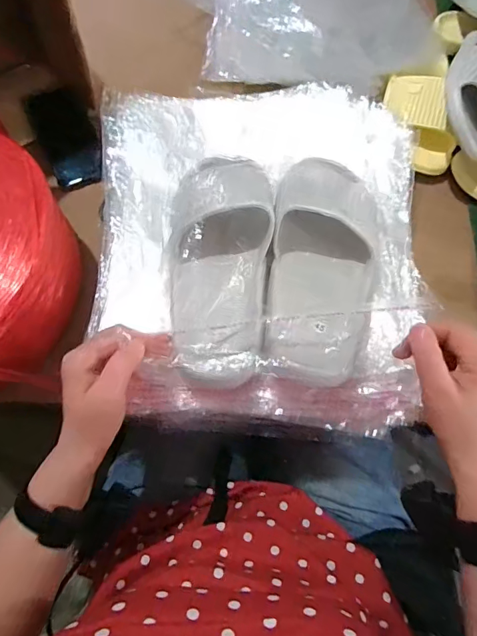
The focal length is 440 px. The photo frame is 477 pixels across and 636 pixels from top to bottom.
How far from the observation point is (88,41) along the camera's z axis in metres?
0.975

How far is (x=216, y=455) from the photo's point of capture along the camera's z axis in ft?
1.764

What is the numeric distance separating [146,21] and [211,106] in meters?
0.632

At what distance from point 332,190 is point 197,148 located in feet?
0.590

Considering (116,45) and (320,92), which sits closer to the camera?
(320,92)

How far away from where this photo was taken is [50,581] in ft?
1.263

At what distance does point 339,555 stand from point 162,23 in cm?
114.6

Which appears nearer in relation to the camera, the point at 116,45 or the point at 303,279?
the point at 303,279

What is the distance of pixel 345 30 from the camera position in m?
0.690

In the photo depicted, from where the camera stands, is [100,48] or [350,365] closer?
[350,365]

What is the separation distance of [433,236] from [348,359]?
29.5 cm

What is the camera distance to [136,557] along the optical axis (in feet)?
1.399

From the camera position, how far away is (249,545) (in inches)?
17.19

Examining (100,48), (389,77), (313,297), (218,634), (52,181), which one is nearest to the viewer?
(218,634)

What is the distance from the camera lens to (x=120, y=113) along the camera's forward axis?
54.5cm

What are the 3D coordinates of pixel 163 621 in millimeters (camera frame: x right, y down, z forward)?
(-49, 197, 283)

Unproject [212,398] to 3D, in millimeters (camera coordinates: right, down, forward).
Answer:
(-26, 81, 436)

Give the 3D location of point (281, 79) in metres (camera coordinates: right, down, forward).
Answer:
(0.066, -0.366, 0.668)

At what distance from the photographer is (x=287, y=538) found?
43.9 cm

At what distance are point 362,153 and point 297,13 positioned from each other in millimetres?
295

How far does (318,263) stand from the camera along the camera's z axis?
1.502ft

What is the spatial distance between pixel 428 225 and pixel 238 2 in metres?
0.469

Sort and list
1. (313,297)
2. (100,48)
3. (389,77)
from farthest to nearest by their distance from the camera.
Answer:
(100,48) > (389,77) > (313,297)
